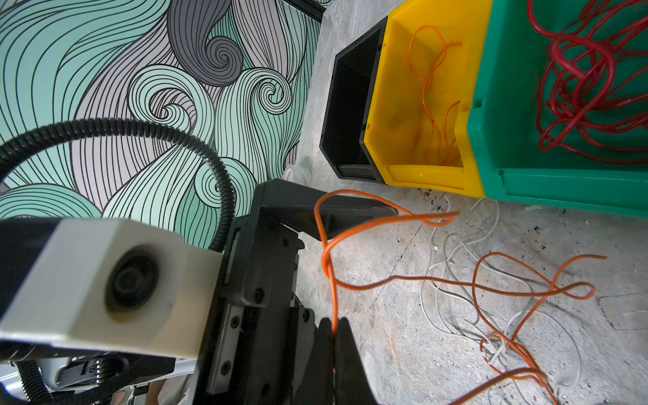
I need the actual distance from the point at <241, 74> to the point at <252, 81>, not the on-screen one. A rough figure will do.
0.03 metres

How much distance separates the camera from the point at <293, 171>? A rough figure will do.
0.56 metres

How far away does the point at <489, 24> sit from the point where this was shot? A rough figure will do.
0.16 metres

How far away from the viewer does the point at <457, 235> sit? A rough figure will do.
0.24 metres

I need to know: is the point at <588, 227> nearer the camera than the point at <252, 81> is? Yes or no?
Yes

